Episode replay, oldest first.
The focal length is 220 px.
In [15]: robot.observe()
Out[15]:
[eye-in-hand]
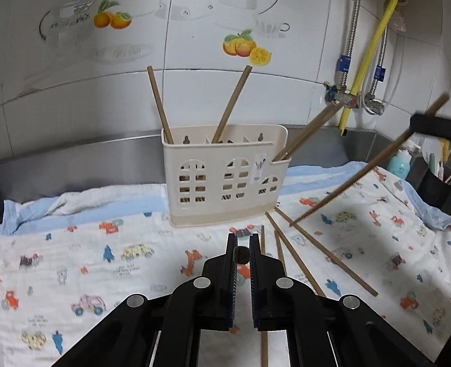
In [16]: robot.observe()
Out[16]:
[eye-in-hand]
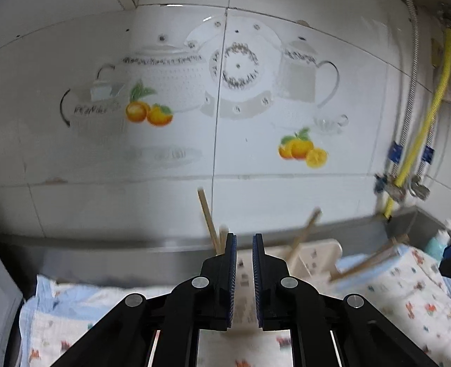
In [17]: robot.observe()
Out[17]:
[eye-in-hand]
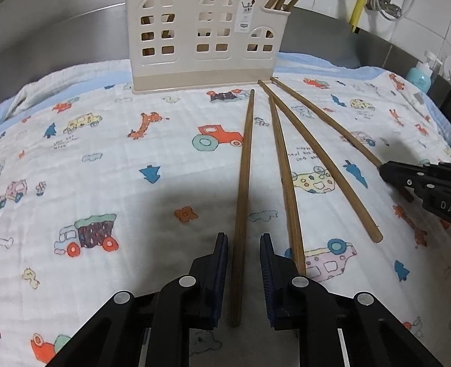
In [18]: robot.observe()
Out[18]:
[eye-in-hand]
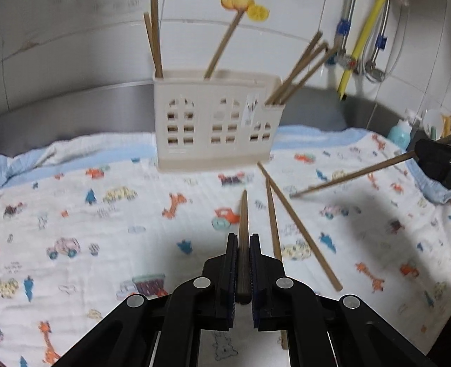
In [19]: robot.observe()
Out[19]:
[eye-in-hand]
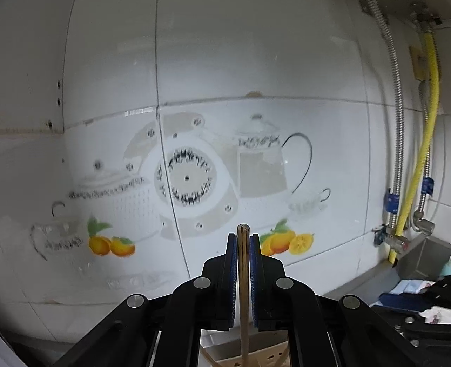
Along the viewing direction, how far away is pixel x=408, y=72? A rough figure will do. Pixel x=408, y=72 has a depth from the camera of 31 centimeters.
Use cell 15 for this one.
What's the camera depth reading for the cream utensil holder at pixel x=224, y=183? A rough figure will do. The estimated depth of the cream utensil holder at pixel x=224, y=183 from the camera is 31 centimeters.
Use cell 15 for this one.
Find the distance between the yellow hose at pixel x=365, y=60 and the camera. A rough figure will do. The distance from the camera to the yellow hose at pixel x=365, y=60 comes out to 39 centimeters.
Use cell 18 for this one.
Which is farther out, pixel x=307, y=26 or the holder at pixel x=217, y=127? Checking pixel x=307, y=26 against the holder at pixel x=217, y=127, the farther from the camera turns out to be pixel x=307, y=26.
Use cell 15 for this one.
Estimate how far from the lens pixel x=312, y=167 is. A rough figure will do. The estimated depth of pixel x=312, y=167 from the camera is 53 centimeters.
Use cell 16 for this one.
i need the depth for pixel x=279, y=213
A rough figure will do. Pixel x=279, y=213 has a depth from the camera of 38 centimeters.
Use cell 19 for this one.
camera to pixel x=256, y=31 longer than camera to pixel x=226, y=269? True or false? True
